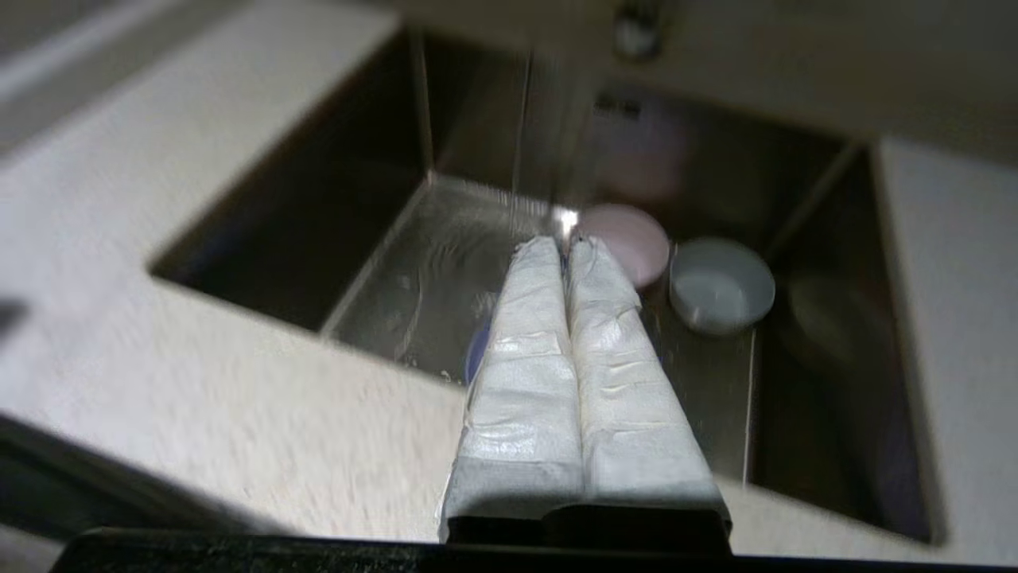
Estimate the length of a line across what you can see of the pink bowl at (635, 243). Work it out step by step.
True size ≈ 11.9 cm
Edges: (598, 205), (663, 272)
Size in pixels = √((663 - 598)² + (272 - 205)²) = 93 px
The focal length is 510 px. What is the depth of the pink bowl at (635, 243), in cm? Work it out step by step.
Distance from the camera = focal length × true size / size in pixels = 510 × 11.9 / 93 = 65.3 cm
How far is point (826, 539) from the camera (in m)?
0.258
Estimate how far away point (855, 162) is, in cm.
50.9
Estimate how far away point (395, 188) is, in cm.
65.6
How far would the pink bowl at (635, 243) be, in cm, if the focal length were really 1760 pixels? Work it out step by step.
Distance from the camera = focal length × true size / size in pixels = 1760 × 11.9 / 93 = 225.2 cm
